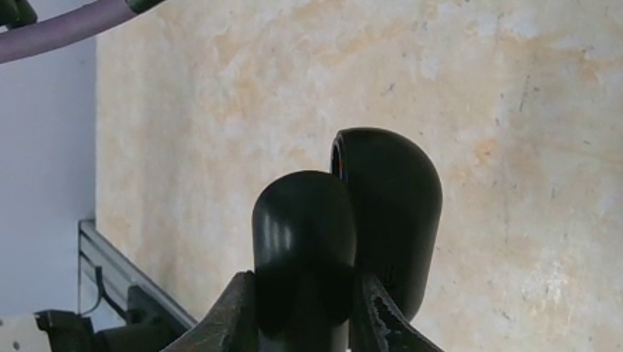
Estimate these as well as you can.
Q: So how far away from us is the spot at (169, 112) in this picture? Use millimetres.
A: 580 millimeters
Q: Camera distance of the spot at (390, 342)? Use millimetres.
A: 97 millimeters
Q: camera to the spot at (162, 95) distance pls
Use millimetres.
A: 590 millimeters
